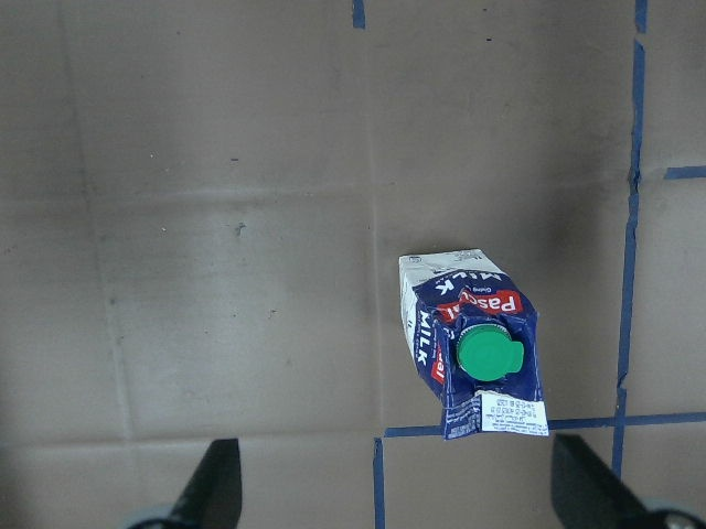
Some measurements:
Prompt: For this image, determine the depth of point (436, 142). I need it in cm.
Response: approx. 43.6 cm

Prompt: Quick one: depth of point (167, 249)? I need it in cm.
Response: approx. 45.4 cm

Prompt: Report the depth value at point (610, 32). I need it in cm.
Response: approx. 41.8 cm

